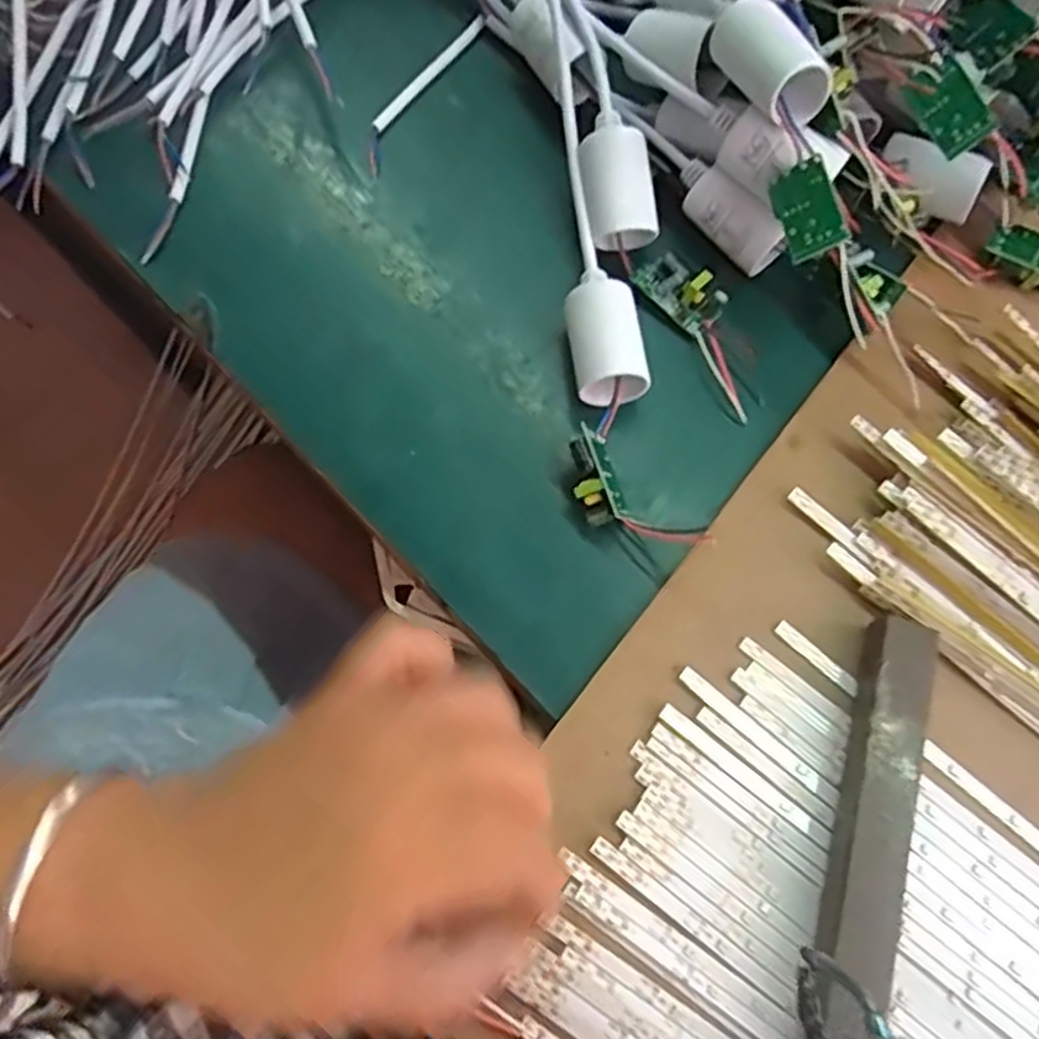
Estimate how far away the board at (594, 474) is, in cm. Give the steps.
Edges: (582, 422), (614, 521)
True size ≈ 4.0 cm
Size in pixels = √((614 - 582)² + (521 - 422)²) = 104 px
Focal length ≈ 800 px
Distance from the camera = focal length · true size / size in pixels = 800 · 4.0 / 104 = 30.8 cm
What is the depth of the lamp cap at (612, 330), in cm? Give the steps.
Edges: (596, 269), (623, 403)
True size ≈ 5.5 cm
Size in pixels = √((623 - 596)² + (403 - 269)²) = 137 px
Distance from the camera = focal length · true size / size in pixels = 800 · 5.5 / 137 = 32.1 cm
